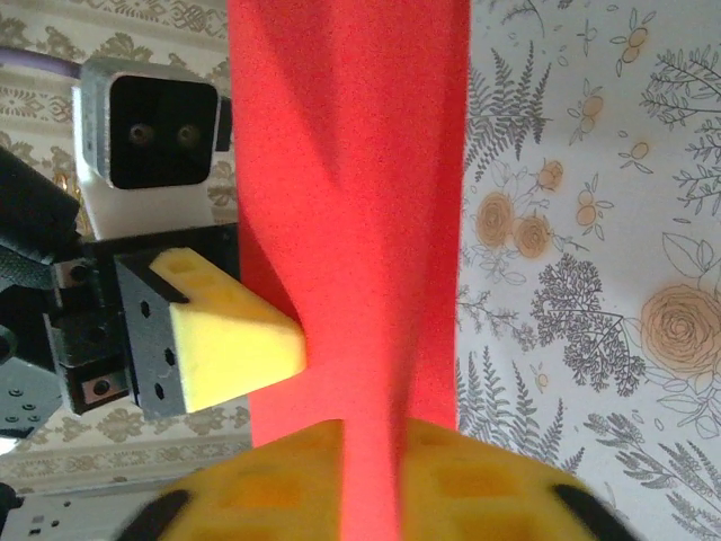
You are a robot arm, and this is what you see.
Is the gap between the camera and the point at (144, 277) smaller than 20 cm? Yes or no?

Yes

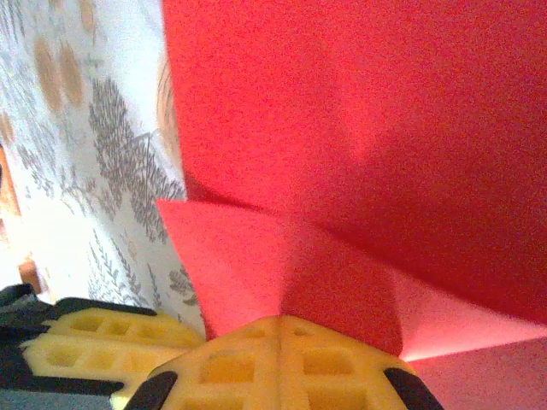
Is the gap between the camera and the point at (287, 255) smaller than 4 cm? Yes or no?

No

